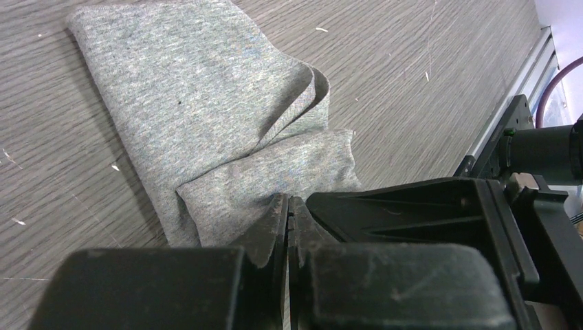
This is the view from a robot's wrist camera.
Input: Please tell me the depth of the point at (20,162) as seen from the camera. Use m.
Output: 0.10 m
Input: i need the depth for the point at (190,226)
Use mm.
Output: 133 mm
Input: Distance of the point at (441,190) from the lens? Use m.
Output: 0.14 m
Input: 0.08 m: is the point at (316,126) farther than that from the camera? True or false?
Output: True
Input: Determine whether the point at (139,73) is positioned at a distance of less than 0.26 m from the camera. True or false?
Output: True
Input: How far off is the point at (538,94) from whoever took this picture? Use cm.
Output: 45 cm
